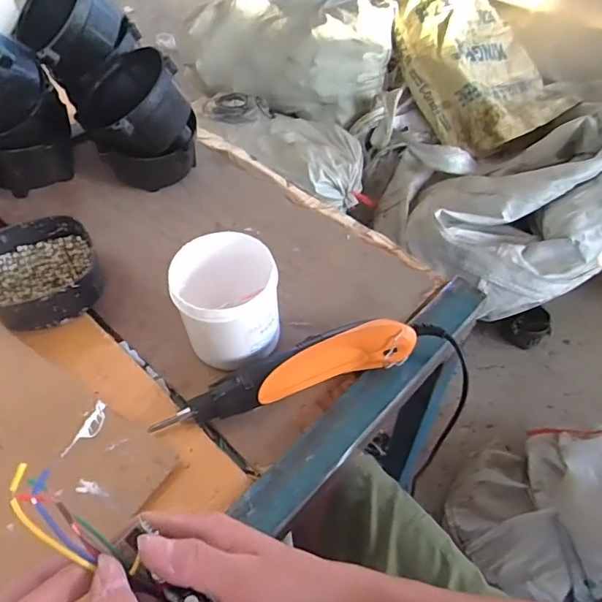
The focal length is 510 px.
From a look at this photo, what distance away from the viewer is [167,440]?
0.459 metres

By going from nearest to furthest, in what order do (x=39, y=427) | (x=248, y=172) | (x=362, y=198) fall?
(x=39, y=427) → (x=248, y=172) → (x=362, y=198)

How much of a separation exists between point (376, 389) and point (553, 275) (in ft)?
3.194

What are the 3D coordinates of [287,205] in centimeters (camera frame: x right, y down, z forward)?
(-1.8, -12.4, 66.2)

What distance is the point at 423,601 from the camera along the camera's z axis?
331 mm

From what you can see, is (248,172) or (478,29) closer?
(248,172)

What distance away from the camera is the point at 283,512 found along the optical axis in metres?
0.419

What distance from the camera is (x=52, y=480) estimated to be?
0.425 meters

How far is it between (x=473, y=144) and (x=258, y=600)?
1542 mm

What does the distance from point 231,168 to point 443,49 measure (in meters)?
1.124

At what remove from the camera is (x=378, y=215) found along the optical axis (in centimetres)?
156.5

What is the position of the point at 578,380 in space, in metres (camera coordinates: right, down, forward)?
(0.833, 0.240, 1.525)

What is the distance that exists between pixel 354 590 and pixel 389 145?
1455 millimetres

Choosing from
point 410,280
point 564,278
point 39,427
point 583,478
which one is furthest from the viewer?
point 564,278

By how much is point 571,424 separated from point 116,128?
131.0 centimetres

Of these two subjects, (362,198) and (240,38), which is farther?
(240,38)

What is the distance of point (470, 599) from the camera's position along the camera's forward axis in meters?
0.350

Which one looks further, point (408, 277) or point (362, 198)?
point (362, 198)

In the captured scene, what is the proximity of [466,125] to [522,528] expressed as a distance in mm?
1133

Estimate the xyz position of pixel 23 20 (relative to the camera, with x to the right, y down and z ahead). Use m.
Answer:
(-0.363, -0.366, 0.664)

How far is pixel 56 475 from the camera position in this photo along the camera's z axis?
426 millimetres

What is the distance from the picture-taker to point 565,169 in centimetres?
131.6

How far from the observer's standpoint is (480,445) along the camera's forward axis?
136.1 centimetres
